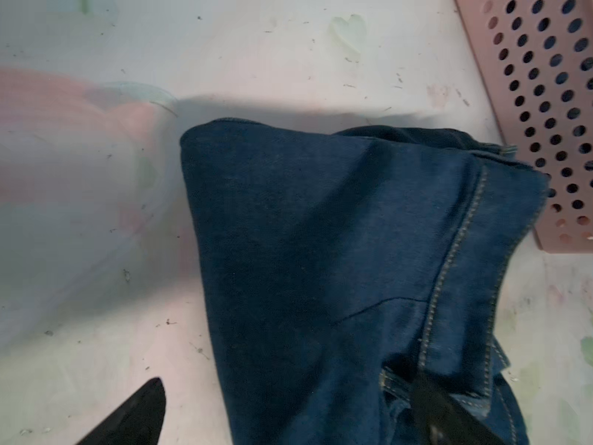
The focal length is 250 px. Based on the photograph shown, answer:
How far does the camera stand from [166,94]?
0.169 m

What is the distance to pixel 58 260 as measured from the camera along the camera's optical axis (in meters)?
0.136

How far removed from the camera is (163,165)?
0.532 ft

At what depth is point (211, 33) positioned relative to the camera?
0.185 m

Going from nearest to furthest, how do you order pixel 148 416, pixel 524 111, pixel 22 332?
pixel 148 416, pixel 22 332, pixel 524 111

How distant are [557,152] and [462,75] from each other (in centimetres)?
10.9

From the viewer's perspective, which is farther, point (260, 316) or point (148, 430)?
point (260, 316)

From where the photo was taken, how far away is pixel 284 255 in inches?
5.36

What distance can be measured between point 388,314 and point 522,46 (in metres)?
0.263

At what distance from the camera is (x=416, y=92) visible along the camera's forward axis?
24.8 centimetres

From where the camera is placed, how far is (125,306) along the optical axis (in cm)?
14.4

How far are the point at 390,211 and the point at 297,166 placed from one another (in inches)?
2.34

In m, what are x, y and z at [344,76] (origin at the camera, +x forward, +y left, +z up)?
(0.221, -0.040, 0.115)

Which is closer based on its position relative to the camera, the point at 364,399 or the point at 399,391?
the point at 364,399

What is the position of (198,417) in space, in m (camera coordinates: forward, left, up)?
(0.149, 0.063, -0.116)

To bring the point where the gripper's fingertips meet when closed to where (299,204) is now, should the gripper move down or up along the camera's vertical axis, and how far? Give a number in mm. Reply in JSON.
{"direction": "up", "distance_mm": 66}

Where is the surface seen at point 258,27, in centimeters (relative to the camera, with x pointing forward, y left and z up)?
(19.9, 2.9, 13.8)

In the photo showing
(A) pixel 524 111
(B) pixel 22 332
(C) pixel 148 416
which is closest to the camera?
(C) pixel 148 416

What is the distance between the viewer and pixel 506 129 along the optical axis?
26.8 centimetres

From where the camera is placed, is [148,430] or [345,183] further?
[345,183]

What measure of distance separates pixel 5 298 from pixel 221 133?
143 millimetres

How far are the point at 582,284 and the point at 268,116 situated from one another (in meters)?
0.403

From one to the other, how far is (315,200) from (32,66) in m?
0.180

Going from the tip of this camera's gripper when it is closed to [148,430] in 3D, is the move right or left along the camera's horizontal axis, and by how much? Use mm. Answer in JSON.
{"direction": "left", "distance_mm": 43}

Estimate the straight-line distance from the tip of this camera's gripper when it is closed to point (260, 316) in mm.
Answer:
43

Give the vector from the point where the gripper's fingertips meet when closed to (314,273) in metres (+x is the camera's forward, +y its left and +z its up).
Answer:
(0.046, -0.014, 0.030)

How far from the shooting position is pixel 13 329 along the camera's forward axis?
0.411ft
